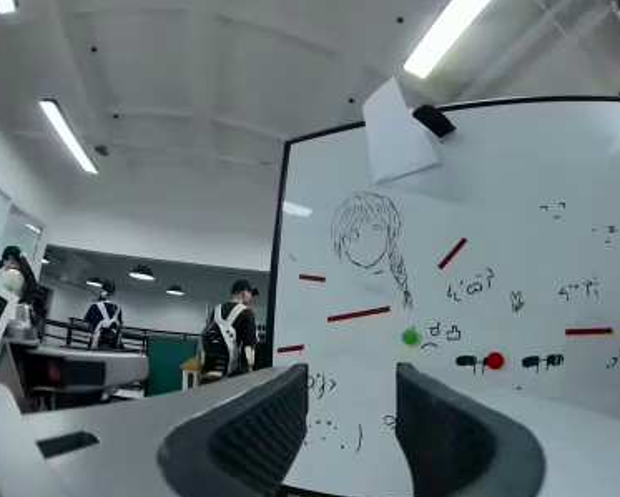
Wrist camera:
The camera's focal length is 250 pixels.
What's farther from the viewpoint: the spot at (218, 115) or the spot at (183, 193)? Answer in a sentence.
From the camera's viewpoint, the farther of the spot at (218, 115) and the spot at (183, 193) is the spot at (183, 193).

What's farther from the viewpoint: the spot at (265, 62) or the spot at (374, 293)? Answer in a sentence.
From the camera's viewpoint, the farther of the spot at (265, 62) and the spot at (374, 293) is the spot at (265, 62).

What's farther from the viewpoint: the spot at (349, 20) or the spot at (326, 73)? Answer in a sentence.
From the camera's viewpoint, the farther of the spot at (349, 20) and the spot at (326, 73) is the spot at (326, 73).

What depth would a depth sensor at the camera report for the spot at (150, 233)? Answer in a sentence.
Relative to the camera, the spot at (150, 233) sits at a depth of 3.8 metres.

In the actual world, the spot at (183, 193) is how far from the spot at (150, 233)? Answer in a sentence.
Measured point to point, the spot at (183, 193) and the spot at (150, 233) are 0.8 metres apart.

